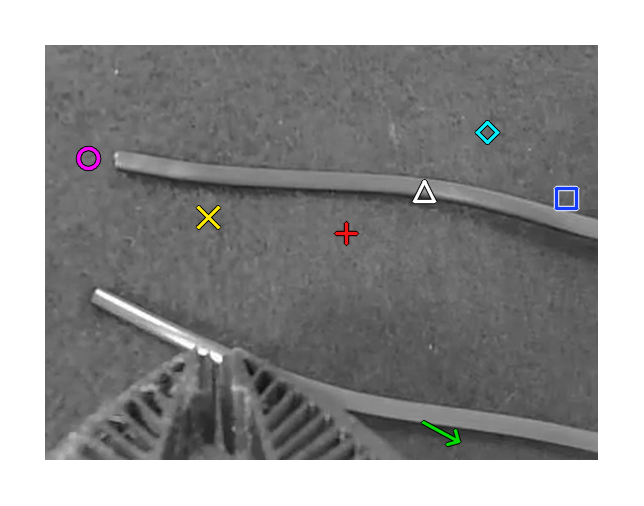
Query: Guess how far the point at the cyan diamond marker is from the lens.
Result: 18.4 centimeters
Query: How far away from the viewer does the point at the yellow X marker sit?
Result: 16.9 centimeters
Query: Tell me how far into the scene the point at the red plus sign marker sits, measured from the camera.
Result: 17.3 centimeters
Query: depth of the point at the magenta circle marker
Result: 17.0 centimeters
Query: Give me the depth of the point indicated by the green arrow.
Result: 16.3 centimeters
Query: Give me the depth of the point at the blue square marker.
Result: 18.2 centimeters
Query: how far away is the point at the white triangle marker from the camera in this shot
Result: 17.6 centimeters
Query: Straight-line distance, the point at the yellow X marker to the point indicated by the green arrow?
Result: 8.3 centimeters
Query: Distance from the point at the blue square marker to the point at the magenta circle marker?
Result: 12.5 centimeters
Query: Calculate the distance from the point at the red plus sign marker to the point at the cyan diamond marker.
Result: 4.8 centimeters
